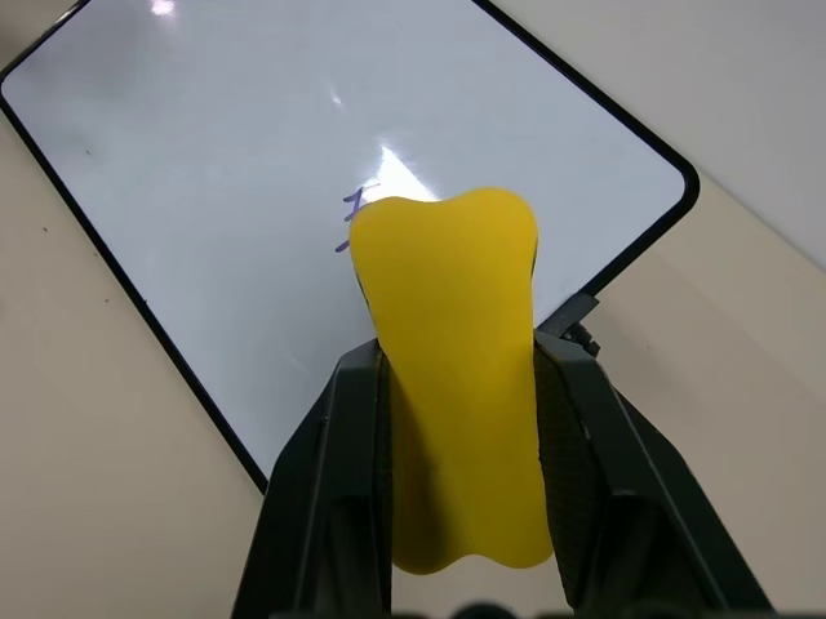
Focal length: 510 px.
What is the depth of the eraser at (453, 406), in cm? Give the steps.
Physical span: about 6.3 cm
Edge pixels: (441, 200), (463, 555)
Span in pixels = sqrt((463 - 441)^2 + (555 - 200)^2) = 356 px
Distance = focal length * physical span / span in pixels = 510 * 6.3 / 356 = 9.0 cm
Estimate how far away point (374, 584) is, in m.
0.066
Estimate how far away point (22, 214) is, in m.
0.233
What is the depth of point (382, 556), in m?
0.066
